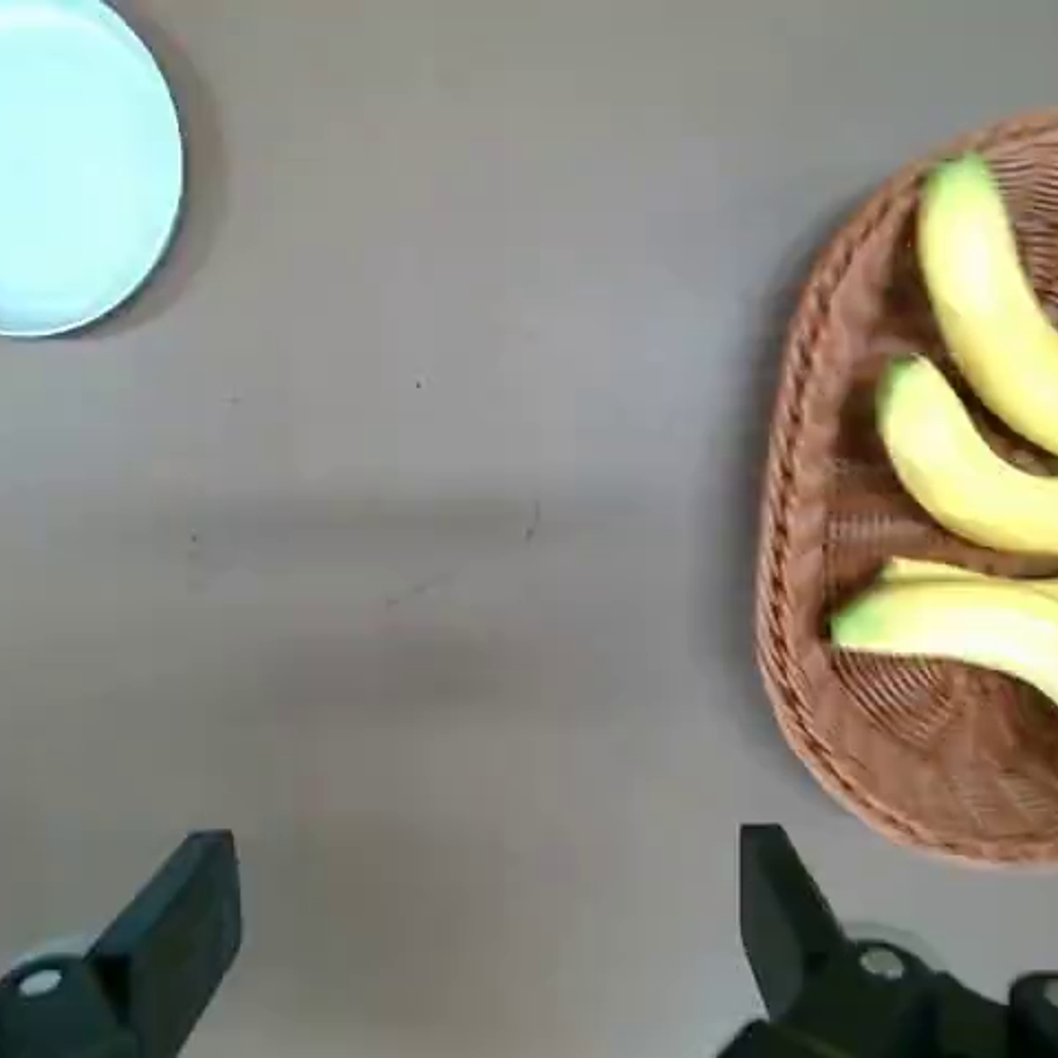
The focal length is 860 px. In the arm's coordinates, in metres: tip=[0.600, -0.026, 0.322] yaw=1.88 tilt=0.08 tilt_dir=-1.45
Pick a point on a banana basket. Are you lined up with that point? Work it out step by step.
Banana basket: pixel (1006, 508)
Where the gripper would land: (576, 575)
Error right in the picture ≈ 0.202 m
Error up in the picture ≈ 0.040 m
Picture right, in the arm's axes = (cos(yaw), sin(yaw)) = (cos(1.88), sin(1.88)) = (-0.304, 0.953)
Picture up, in the arm's axes = (-sin(yaw), cos(yaw)) = (-0.953, -0.304)
Move = error right × picture right + error up × picture up = 0.202 × (-0.304, 0.953) + 0.040 × (-0.953, -0.304) = (-0.100, 0.180) m
Target = tip + move = (0.600, -0.026) + (-0.100, 0.180) = (0.500, 0.154) m
Distance to move = √((-0.100)² + 0.180²) = 0.206 m
Lined up (within 0.02 m)? 0.206 ≥ 0.02, so no
